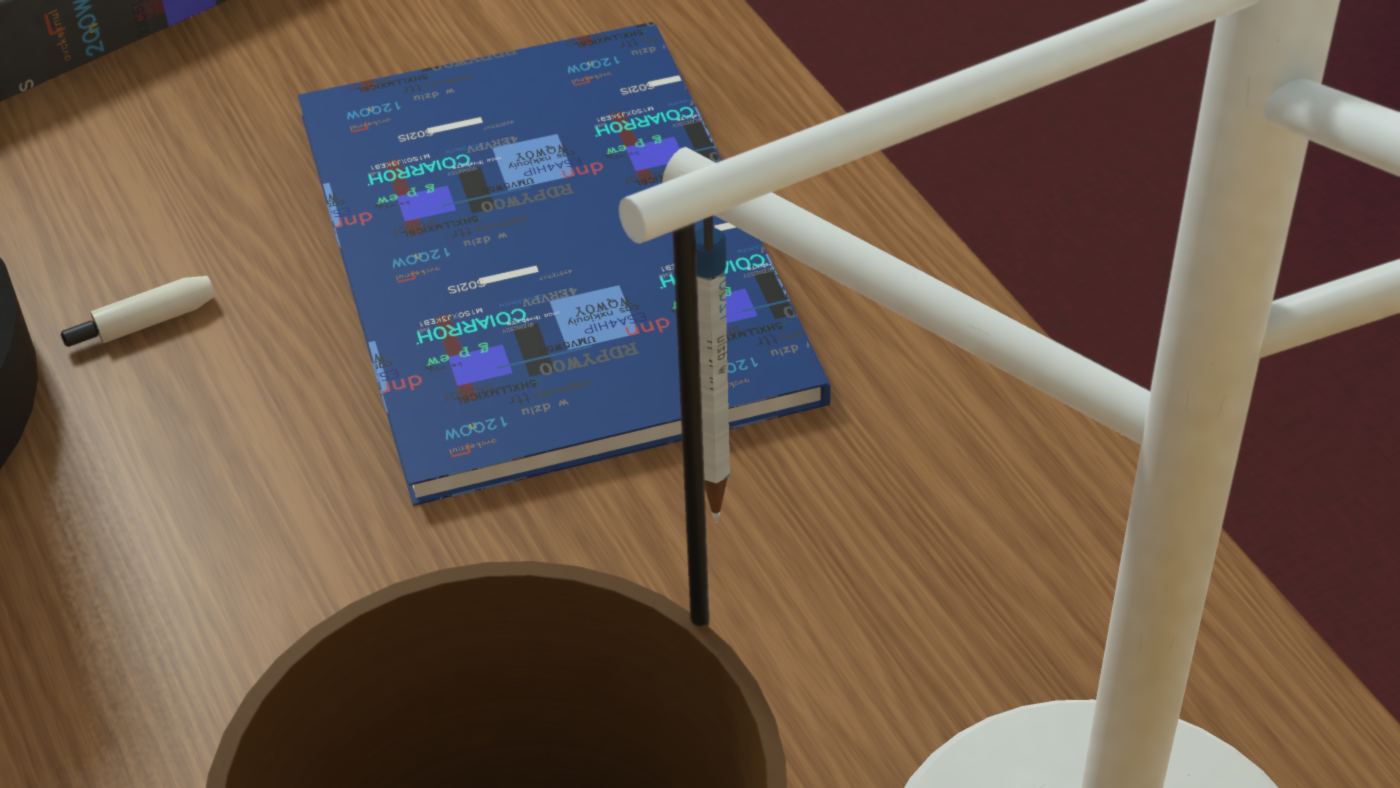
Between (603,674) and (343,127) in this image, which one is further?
(343,127)

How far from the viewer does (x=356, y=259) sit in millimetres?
704

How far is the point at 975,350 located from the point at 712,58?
1.206 feet

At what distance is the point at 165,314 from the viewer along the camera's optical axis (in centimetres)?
69.6

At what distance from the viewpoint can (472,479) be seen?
2.126ft

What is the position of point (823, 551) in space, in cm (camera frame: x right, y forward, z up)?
(3.5, 63.0, -4.5)

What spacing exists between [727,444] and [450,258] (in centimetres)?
20.2

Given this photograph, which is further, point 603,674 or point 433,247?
point 433,247

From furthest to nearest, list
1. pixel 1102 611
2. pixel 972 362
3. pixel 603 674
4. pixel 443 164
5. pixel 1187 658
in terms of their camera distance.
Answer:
pixel 443 164 > pixel 972 362 > pixel 1102 611 > pixel 1187 658 > pixel 603 674

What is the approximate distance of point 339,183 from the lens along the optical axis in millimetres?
730

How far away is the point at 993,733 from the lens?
56.8 cm

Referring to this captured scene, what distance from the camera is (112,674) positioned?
606 mm

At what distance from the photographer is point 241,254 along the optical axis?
0.722 metres

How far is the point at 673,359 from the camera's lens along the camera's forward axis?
67.0 cm

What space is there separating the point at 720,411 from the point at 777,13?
1882mm

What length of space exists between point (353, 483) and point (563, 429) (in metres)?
0.064

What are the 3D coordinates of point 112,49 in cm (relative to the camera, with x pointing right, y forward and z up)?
(-21.2, 79.7, 12.4)
